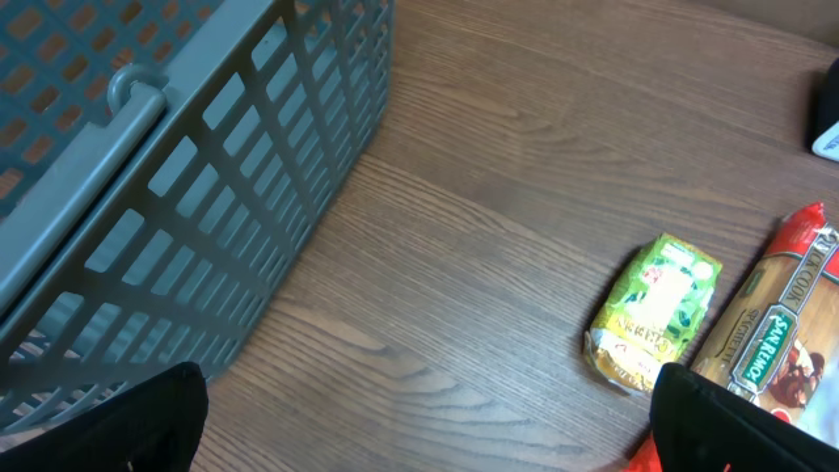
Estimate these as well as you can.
Q: What's the range from the camera to the pasta packet located at (643, 332)?
A: Close to 34.5 cm.
Q: Before I go further, how long is the pasta packet located at (643, 332)?
A: 13.7 cm end to end.
